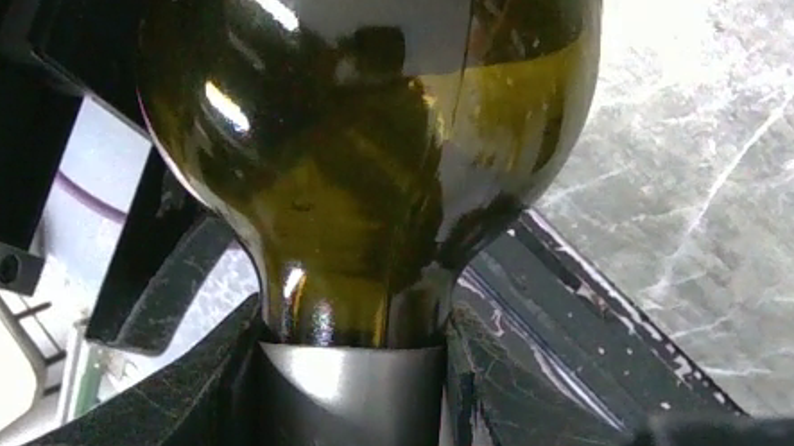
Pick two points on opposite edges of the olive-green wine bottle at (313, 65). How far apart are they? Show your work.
True size ≈ 6.5 cm
Edges: (140, 62), (594, 70)
Size in pixels = √((594 − 140)² + (70 − 62)²) = 454 px
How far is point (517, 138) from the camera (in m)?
0.10
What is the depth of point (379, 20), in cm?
9.6
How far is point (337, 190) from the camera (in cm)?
10.3
